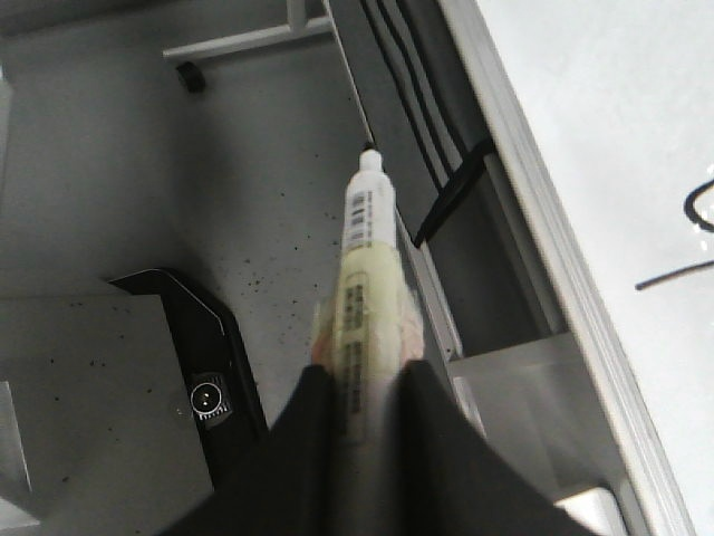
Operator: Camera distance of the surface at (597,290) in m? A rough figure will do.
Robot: 0.28 m
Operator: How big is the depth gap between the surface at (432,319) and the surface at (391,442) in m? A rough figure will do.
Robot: 0.61 m
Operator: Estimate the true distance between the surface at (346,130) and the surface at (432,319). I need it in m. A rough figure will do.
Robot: 0.61 m
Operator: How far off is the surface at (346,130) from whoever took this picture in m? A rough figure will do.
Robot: 1.19 m
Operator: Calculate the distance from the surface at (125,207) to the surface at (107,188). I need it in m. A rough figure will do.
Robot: 0.05 m
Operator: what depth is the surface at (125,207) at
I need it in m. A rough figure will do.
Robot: 1.10 m
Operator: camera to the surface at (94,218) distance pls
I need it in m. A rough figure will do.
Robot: 1.09 m
